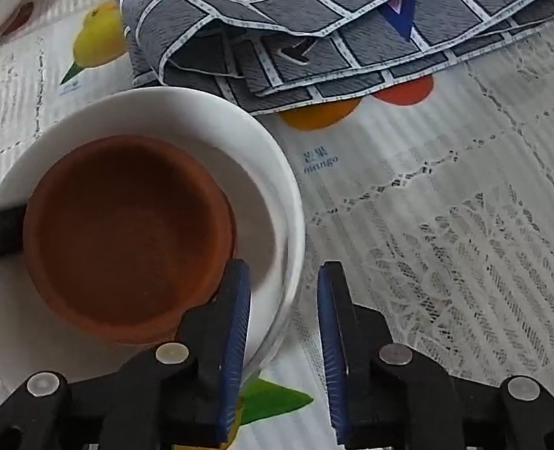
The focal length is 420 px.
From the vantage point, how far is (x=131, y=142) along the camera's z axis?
14.1 centimetres

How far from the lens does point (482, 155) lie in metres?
0.177

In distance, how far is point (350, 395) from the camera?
0.074 meters

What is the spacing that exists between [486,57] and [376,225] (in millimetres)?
118

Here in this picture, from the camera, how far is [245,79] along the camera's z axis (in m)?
0.186

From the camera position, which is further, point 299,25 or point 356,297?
point 299,25

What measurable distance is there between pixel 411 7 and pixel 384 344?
0.610 ft

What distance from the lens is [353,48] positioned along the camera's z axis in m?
0.191

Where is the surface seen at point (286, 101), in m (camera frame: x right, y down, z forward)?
(0.004, -0.056, 0.186)

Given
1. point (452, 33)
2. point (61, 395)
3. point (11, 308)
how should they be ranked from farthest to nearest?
1. point (452, 33)
2. point (11, 308)
3. point (61, 395)

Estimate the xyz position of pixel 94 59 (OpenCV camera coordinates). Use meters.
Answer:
(-0.125, -0.108, 0.251)

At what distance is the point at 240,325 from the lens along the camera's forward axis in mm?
91

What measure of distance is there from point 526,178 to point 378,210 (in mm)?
73

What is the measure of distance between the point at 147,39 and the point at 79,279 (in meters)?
0.102

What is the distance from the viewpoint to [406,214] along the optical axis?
17.3 centimetres

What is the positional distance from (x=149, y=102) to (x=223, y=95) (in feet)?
0.150

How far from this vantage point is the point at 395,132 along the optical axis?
0.189 m

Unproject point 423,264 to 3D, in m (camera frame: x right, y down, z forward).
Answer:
(0.058, 0.017, 0.163)

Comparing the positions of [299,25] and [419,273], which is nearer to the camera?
[419,273]

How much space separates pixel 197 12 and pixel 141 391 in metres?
0.139

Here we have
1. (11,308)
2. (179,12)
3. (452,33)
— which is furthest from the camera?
(452,33)

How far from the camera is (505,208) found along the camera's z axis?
0.165m

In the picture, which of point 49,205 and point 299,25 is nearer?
point 49,205
